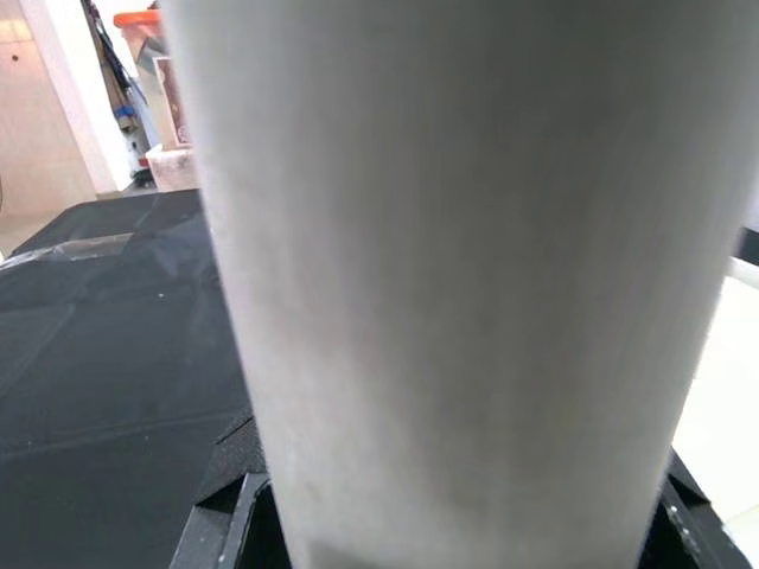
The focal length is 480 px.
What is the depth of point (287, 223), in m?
0.045
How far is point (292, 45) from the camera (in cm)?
3.8
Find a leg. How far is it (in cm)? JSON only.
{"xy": [476, 273], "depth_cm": 4.2}
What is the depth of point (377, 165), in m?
0.040
